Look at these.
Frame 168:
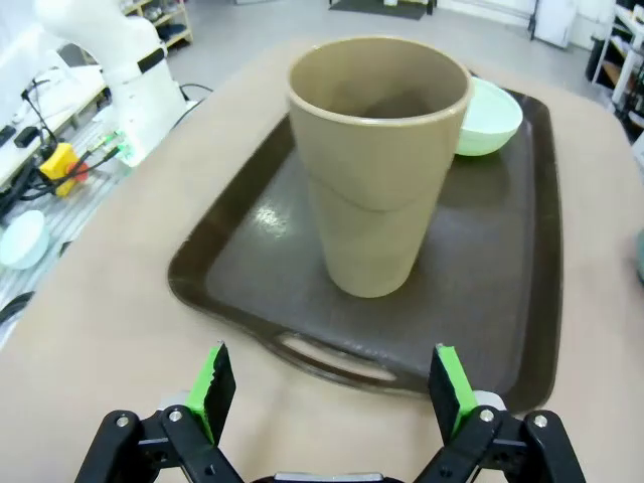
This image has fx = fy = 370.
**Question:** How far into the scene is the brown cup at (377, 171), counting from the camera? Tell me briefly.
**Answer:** 15.1 cm or so.

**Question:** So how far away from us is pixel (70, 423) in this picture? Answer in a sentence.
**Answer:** The depth is 21.3 cm.

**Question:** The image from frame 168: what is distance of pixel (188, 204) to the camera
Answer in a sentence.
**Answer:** The depth is 34.1 cm.

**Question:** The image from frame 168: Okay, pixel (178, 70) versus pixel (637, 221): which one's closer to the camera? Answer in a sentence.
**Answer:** The closer one is pixel (637, 221).

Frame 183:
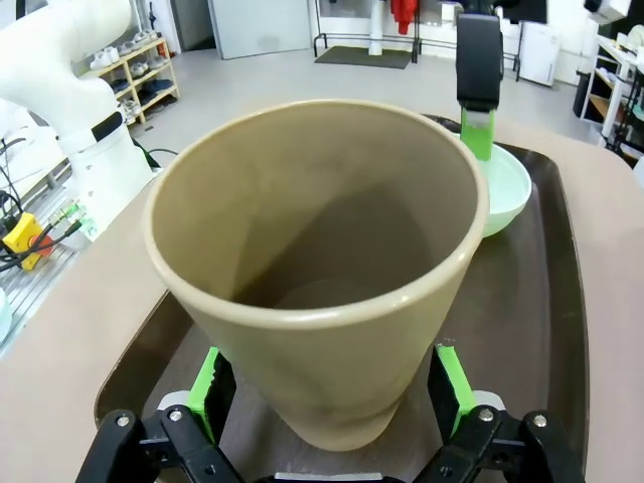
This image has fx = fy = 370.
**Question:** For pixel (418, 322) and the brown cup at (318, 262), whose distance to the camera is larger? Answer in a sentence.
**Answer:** The brown cup at (318, 262) is the farther one.

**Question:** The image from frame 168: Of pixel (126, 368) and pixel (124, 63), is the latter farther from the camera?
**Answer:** Yep.

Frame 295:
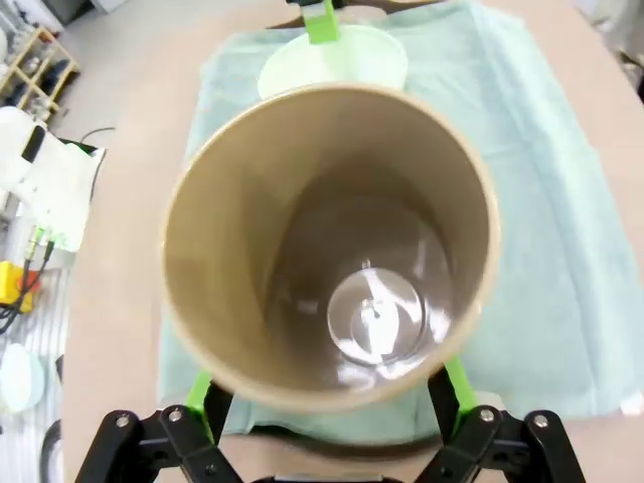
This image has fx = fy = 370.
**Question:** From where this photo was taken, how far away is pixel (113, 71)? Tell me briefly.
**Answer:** Around 211.1 cm.

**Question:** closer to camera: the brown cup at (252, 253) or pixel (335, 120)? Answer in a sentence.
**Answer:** Pretty sure it's pixel (335, 120).

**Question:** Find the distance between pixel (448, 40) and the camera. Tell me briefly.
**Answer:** 30.3 cm or so.

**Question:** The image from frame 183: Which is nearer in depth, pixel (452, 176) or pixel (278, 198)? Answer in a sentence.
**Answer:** Pretty sure it's pixel (452, 176).

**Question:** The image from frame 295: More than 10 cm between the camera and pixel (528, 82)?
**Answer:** Yep.

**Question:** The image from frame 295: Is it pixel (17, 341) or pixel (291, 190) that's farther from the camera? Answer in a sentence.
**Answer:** Pixel (17, 341) lies farther out.

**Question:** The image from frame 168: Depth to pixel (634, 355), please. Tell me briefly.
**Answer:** 21.7 cm.

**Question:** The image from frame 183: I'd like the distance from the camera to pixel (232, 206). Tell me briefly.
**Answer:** Depth: 11.2 cm.

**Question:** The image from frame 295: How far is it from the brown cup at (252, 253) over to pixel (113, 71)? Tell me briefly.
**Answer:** About 281.6 cm.

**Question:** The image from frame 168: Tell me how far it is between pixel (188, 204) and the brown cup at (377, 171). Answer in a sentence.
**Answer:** It comes to 24.7 cm.

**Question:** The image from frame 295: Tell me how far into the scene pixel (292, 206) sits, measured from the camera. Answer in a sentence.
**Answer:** It's roughly 13.0 cm from the lens.

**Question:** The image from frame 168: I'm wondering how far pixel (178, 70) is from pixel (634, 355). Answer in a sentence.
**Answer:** It's about 298.5 cm.

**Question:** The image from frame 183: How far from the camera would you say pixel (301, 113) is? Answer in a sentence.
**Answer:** I'd say 10.6 cm.

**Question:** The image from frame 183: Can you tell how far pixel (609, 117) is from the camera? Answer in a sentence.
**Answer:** I'd estimate 180.9 cm.

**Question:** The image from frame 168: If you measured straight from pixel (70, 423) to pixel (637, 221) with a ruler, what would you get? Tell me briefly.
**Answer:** About 57.6 cm.

